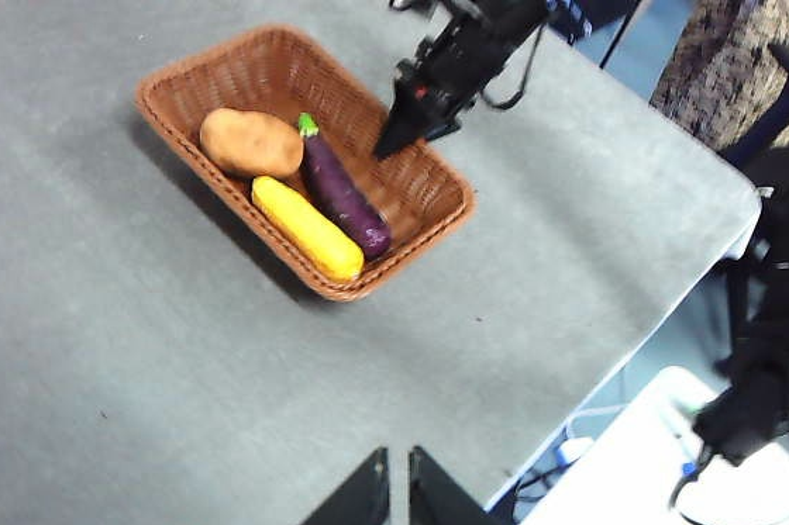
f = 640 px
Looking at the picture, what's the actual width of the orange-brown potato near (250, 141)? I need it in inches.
about 2.5 inches

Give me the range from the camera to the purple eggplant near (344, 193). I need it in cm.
about 61.3 centimetres

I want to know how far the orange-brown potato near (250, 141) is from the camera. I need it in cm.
about 61.6 centimetres

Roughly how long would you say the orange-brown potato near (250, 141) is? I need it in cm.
about 9.8 centimetres

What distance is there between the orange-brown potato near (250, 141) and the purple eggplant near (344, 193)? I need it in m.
about 0.104 metres

